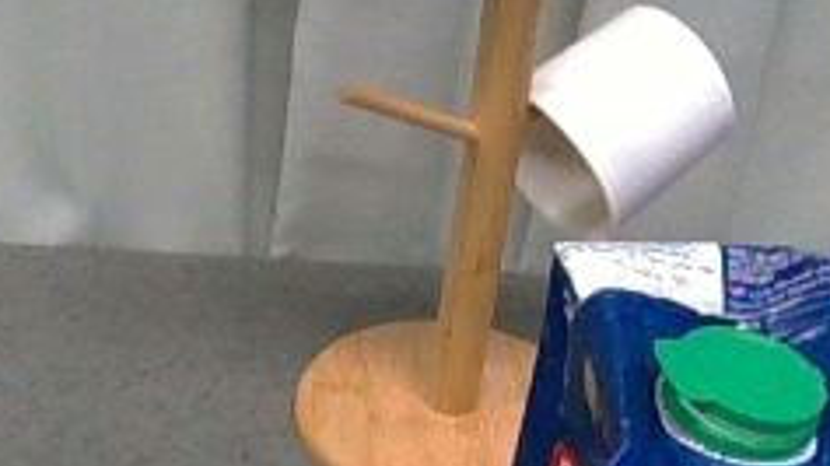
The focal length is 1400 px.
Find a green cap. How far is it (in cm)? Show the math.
Pixel: (740, 397)
Edges: (660, 394), (824, 394)
Span in the image = 824 - 660 = 164 px
True span ≈ 3.3 cm
Distance from the camera = focal length · true span / span in the image = 1400 · 3.3 / 164 = 28.2 cm
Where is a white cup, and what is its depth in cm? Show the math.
Pixel: (632, 99)
Edges: (527, 194), (699, 44)
Span in the image = √((699 - 527)² + (194 - 44)²) = 228 px
True span ≈ 8.5 cm
Distance from the camera = focal length · true span / span in the image = 1400 · 8.5 / 228 = 52.2 cm
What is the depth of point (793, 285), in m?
0.305
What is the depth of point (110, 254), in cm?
70.2
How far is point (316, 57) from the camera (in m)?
0.631
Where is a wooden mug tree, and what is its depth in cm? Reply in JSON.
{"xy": [407, 408], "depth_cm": 58.5}
